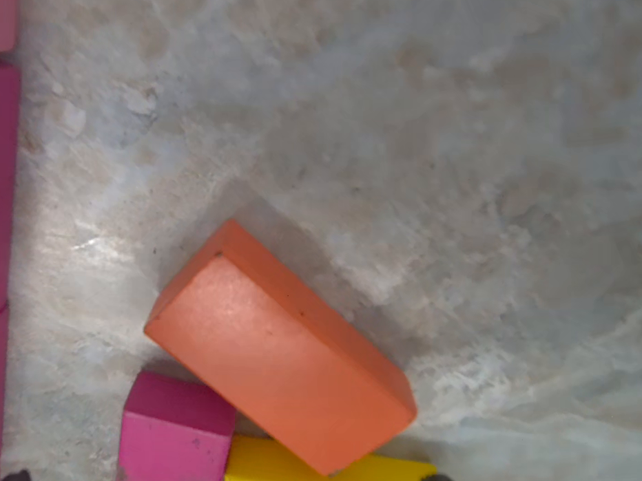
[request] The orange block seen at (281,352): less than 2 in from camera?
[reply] No.
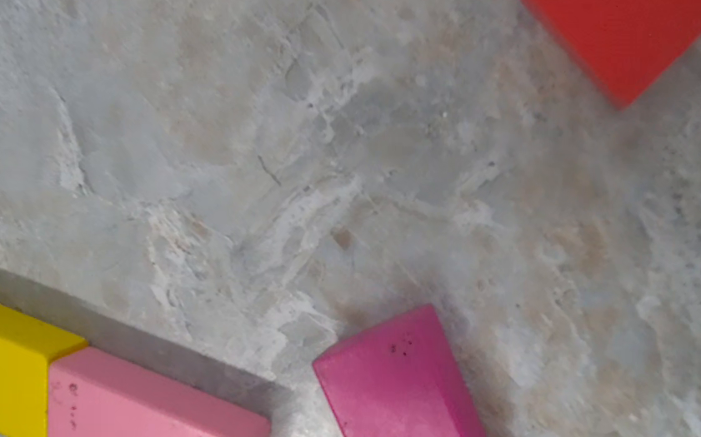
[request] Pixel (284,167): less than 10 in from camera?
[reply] Yes.
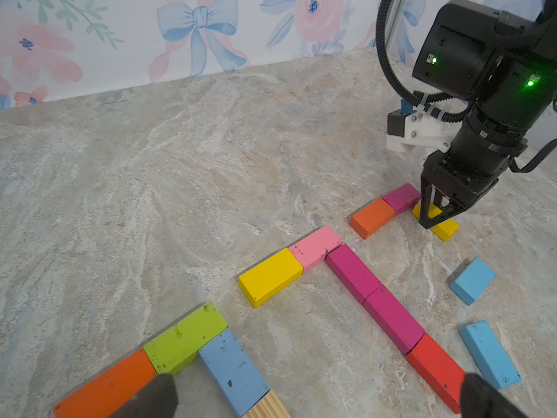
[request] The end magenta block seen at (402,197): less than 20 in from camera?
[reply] Yes.
